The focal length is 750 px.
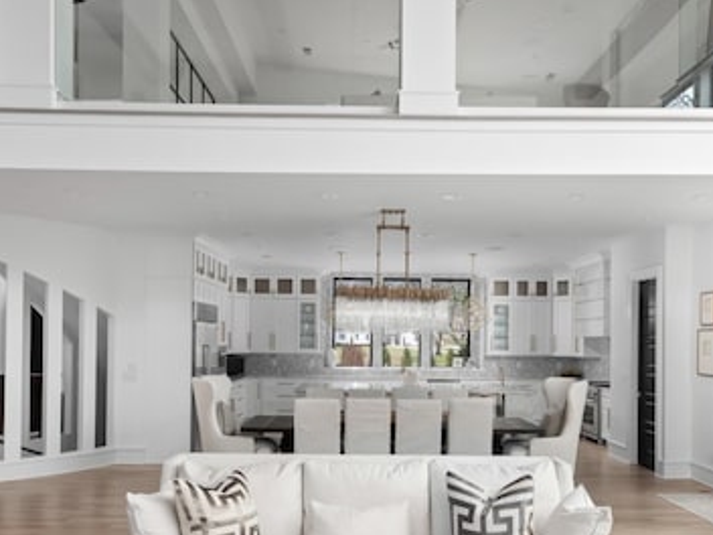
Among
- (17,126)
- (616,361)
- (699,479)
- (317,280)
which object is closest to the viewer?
(17,126)

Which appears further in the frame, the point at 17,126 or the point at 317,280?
the point at 317,280

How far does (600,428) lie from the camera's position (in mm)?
9849

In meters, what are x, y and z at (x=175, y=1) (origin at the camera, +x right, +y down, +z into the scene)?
(-1.34, -1.95, 5.71)

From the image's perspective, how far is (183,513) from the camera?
9.66 feet

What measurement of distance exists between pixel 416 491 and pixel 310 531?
0.51 meters

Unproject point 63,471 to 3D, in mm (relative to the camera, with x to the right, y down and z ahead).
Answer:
(-2970, 2066, 7463)

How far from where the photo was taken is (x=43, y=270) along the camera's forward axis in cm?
757

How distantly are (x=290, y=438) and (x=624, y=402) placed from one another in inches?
164

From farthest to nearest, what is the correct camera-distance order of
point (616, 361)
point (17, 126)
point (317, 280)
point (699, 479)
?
point (317, 280) > point (616, 361) > point (699, 479) > point (17, 126)

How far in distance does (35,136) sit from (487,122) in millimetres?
3122

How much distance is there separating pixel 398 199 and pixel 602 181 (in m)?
1.65

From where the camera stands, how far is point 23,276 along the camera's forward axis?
7477mm

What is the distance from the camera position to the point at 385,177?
214 inches

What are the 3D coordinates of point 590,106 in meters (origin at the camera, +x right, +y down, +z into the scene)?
(1.66, -1.13, 5.45)

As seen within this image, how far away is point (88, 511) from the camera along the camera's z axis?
5791mm

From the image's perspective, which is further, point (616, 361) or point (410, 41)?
point (616, 361)

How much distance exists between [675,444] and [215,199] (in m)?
5.07

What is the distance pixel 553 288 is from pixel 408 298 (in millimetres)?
4894

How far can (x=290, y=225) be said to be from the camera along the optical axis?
7.93 m

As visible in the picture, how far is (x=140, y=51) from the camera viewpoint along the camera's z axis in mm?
5533

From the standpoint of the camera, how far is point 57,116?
5.28m

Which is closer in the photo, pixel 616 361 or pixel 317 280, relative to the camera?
pixel 616 361
